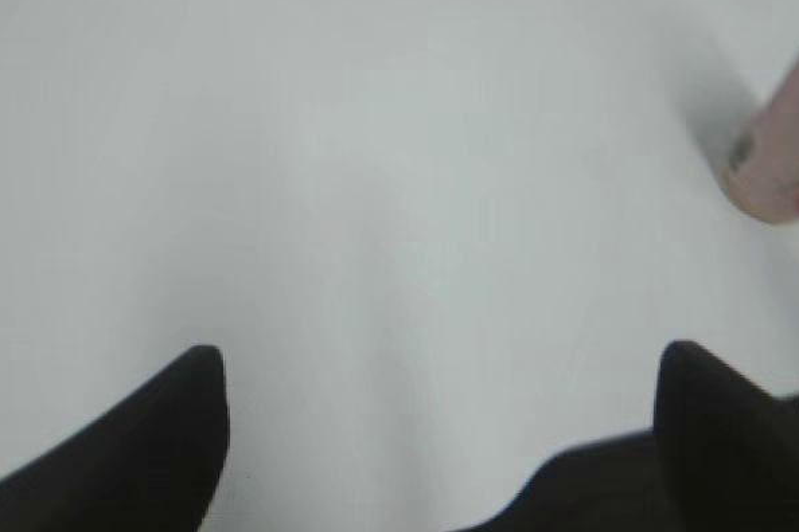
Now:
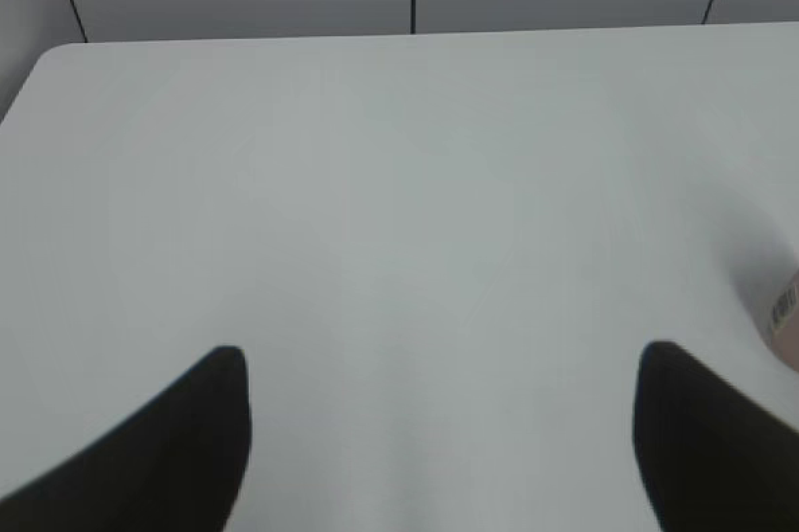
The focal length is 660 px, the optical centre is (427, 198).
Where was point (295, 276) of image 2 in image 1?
[215, 162]
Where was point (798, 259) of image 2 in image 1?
[757, 100]
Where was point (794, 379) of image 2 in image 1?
[749, 226]
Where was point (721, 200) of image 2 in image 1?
[678, 35]
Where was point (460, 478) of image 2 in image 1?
[417, 366]
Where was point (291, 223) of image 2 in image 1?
[202, 100]
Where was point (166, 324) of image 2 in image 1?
[72, 231]
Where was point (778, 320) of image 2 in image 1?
[736, 167]
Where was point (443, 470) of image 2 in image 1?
[398, 360]
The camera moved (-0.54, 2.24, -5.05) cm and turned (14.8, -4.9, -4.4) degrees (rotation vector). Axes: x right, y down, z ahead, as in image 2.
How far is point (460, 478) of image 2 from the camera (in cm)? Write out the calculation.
Same point in image 1: (417, 366)
Lens distortion: small
Corrected for the turn = (417, 366) rotated by (-14.8, 4.9, 4.4) degrees = (454, 566)
Parallax in y = 566 - 478 = 88 px
Pixels from centre = 566 - 198 = 368 px
Depth = (focal length * move down - pixels from centre * move ahead) / parallax = (660 * 2.24 - 368 * (-5.05)) / 88 = (1478.4 - (-1858.4)) / 88 = 3336.8 / 88 = 37.9 cm
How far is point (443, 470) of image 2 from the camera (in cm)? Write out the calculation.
Same point in image 1: (398, 360)
Lens distortion: small
Corrected for the turn = (398, 360) rotated by (-14.8, 4.9, 4.4) degrees = (434, 556)
Parallax in y = 556 - 470 = 86 px
Pixels from centre = 556 - 198 = 358 px
Depth = (focal length * move down - pixels from centre * move ahead) / parallax = (660 * 2.24 - 358 * (-5.05)) / 86 = (1478.4 - (-1807.9)) / 86 = 3286.3 / 86 = 38.2 cm
